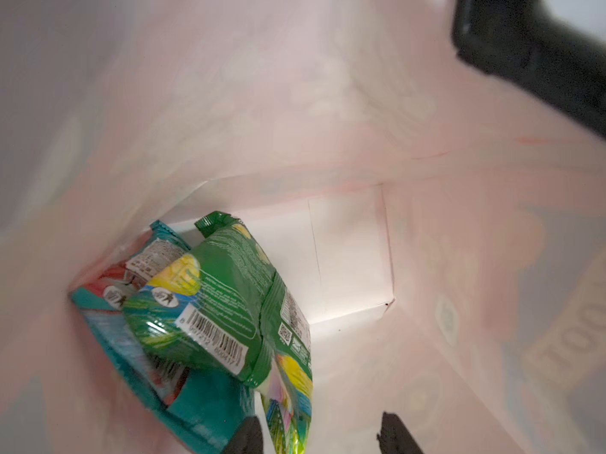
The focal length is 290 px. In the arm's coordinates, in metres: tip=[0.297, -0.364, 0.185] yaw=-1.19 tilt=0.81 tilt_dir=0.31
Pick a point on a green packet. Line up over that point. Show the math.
Green packet: pixel (215, 314)
Where the gripper would land: (309, 409)
Gap right in the image: about -0.051 m
Gap up in the image: about 0.047 m
Image right, in the arm's axes = (cos(yaw), sin(yaw)) = (cos(-1.19), sin(-1.19)) = (0.372, -0.928)
Image up, in the arm's axes = (-sin(yaw), cos(yaw)) = (0.928, 0.372)
Move = gap right * image right + gap up * image up = -0.051 * (0.372, -0.928) + 0.047 * (0.928, 0.372) = (0.025, 0.065) m
New position = tip + move = (0.297, -0.364) + (0.025, 0.065) = (0.322, -0.299) m
Length of the move = sqrt(0.025^2 + 0.065^2) = 0.070 m
Already lined up (within 0.02 m)? 0.070 >= 0.02, so no
